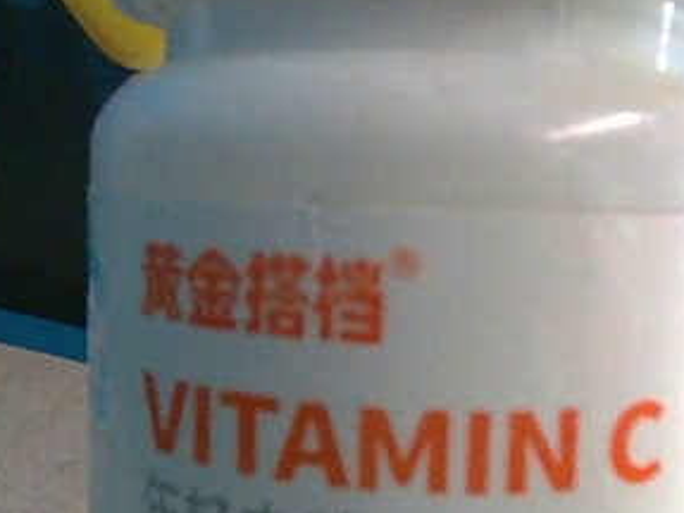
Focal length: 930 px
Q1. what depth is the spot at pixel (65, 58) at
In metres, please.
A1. 0.639 metres.

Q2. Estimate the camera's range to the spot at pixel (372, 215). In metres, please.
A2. 0.048 metres.

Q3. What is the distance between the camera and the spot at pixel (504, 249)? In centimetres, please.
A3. 4.8 centimetres.

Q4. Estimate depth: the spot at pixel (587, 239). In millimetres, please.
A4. 48 millimetres.

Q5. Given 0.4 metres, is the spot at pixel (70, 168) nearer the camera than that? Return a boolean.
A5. False

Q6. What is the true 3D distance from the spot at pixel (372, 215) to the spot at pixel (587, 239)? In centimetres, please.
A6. 1.1 centimetres.

